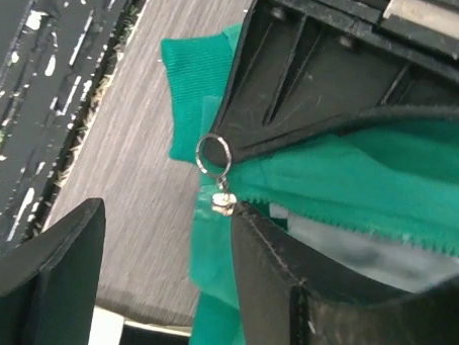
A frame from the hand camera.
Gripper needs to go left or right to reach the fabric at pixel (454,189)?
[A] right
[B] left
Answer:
A
